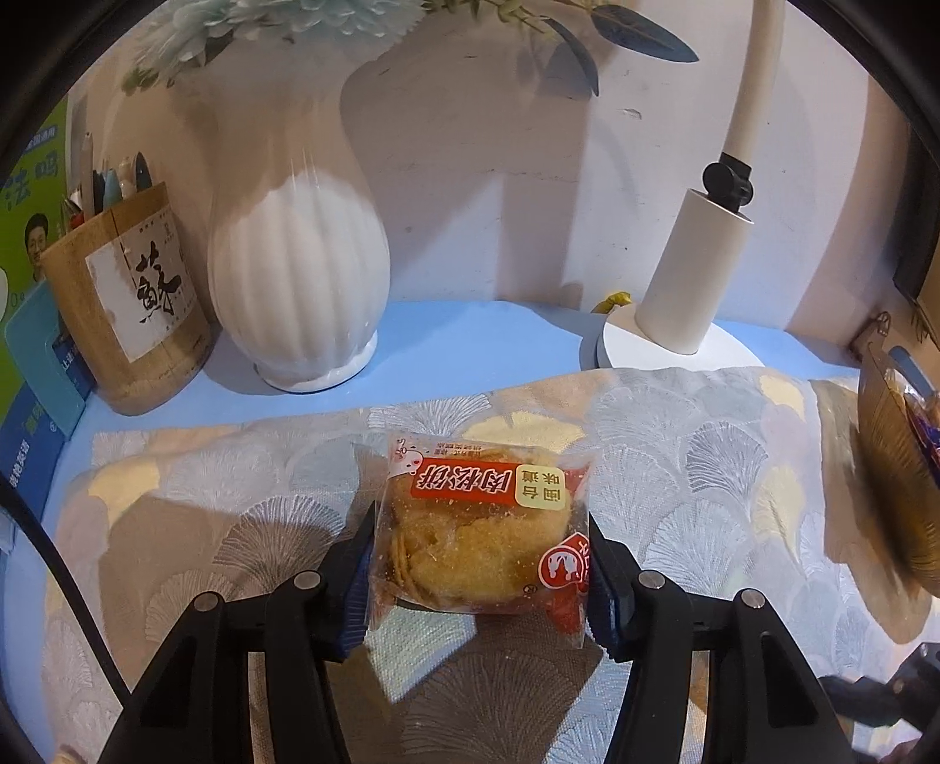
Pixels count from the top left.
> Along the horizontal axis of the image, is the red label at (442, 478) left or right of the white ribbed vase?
Right.
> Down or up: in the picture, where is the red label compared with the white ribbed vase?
Down.
